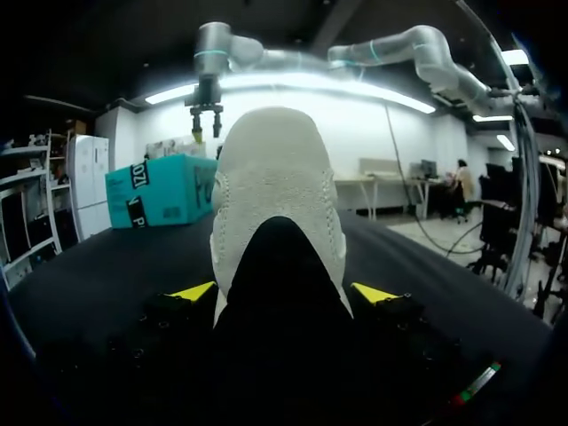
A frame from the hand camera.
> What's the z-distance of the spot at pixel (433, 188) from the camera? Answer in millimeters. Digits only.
3093
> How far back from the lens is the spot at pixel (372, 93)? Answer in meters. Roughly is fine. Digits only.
2.76
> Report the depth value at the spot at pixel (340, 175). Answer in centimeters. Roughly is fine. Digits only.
315
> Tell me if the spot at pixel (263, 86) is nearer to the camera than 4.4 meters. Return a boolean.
true
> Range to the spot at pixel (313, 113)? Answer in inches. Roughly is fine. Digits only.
115
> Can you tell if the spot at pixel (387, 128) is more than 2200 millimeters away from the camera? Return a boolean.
true
